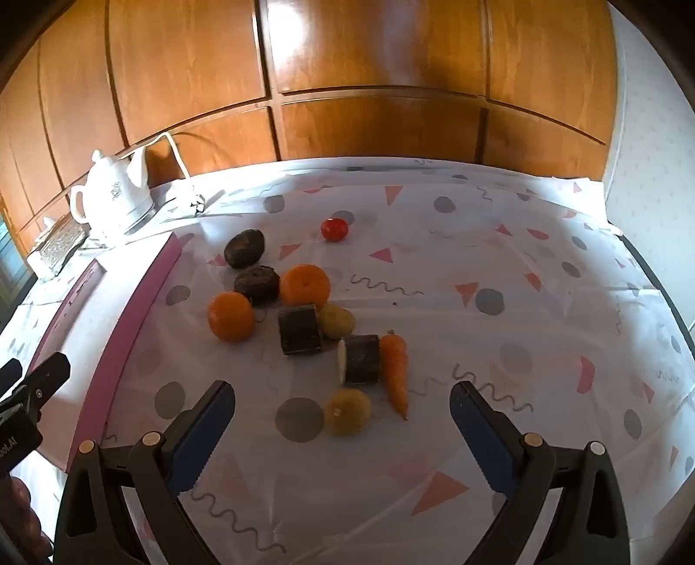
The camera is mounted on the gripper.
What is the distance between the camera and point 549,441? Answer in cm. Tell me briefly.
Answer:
Point 549,441 lies at roughly 12.2 cm from the camera.
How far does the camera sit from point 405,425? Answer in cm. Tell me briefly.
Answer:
The range from the camera to point 405,425 is 14.9 cm.
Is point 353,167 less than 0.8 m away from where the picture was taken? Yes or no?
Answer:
Yes
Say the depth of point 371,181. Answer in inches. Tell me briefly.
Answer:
The depth of point 371,181 is 15.5 in.
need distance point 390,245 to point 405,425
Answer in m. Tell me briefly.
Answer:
A string stretched from point 390,245 to point 405,425 would measure 0.193 m.
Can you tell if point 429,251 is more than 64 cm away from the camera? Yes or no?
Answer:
No
